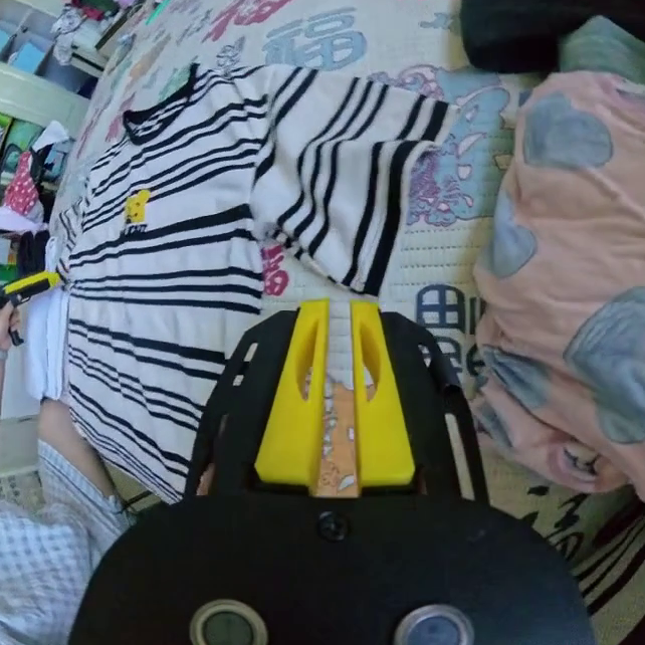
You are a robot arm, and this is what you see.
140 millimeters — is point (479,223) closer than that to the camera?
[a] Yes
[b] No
[b] No
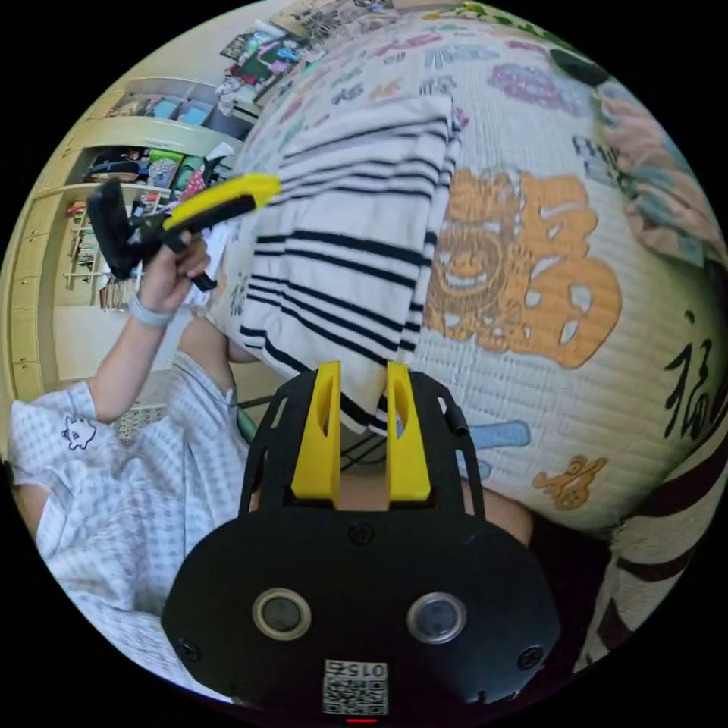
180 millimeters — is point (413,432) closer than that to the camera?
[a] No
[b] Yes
[b] Yes
